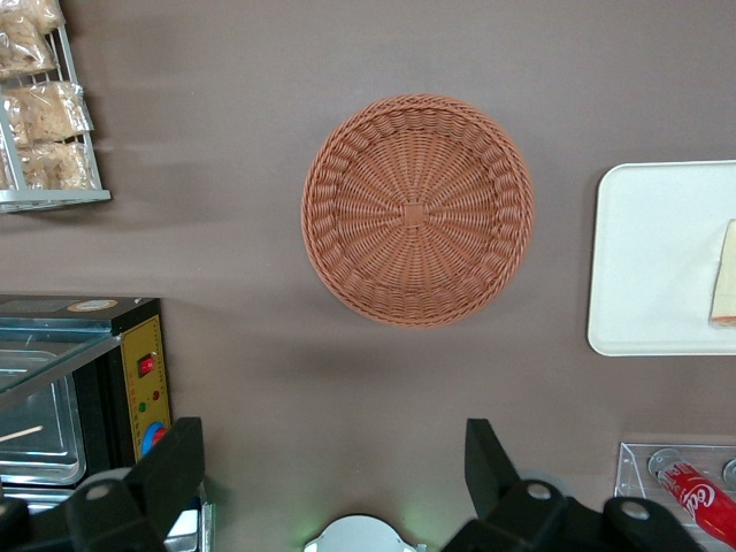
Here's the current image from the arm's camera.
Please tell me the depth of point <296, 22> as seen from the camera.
57.6 centimeters
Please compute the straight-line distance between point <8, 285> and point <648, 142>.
94.6 centimeters
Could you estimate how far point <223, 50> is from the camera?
58.9 centimeters
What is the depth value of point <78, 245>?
66.3 centimeters
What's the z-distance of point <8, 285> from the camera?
68.4 centimeters
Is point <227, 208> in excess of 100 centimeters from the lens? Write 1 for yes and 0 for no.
0
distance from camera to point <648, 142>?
57.9 centimeters
